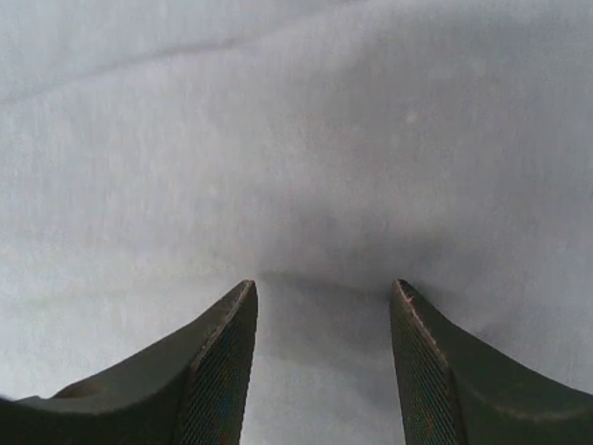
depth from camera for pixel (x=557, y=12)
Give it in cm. 12.4 cm
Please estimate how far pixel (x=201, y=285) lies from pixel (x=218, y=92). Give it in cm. 6.2 cm
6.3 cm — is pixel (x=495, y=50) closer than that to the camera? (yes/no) No
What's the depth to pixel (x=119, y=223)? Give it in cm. 18.4 cm
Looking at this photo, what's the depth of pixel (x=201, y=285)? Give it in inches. 6.9 in
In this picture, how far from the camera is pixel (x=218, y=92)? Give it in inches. 6.3 in
